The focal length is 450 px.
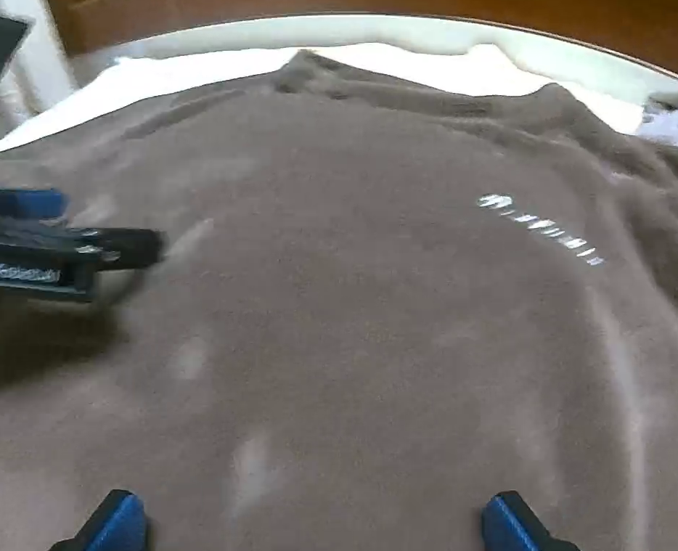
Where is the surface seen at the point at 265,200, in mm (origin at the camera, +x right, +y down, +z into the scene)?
(-34, -36, 206)

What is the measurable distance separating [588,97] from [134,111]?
41.6 cm

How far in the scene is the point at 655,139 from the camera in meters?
0.234

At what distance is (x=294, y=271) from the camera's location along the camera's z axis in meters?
0.167

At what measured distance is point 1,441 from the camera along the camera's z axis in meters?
0.119

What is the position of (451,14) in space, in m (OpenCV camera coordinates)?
(0.125, -0.294, 0.425)

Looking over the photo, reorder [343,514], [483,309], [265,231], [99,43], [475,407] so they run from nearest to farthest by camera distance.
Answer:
[343,514] → [475,407] → [483,309] → [265,231] → [99,43]

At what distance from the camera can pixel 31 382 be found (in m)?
0.140

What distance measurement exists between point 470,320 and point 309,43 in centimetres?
50.1

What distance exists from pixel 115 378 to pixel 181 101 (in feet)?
0.900

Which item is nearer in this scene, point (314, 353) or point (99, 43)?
point (314, 353)

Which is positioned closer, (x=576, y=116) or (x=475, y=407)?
(x=475, y=407)

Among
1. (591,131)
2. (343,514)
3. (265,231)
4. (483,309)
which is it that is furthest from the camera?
(591,131)

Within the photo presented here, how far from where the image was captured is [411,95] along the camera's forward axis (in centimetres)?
29.2

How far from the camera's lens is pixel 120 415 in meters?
0.126

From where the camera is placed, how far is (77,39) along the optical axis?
2.179ft

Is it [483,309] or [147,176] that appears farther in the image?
[147,176]

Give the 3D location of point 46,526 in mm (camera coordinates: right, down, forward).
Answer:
(-88, 71, 97)

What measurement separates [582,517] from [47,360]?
19.2cm

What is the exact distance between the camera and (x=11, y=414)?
129 millimetres

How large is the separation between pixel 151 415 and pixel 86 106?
487 millimetres

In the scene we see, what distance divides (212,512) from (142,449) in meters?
0.031

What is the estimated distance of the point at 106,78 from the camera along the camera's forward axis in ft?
1.824
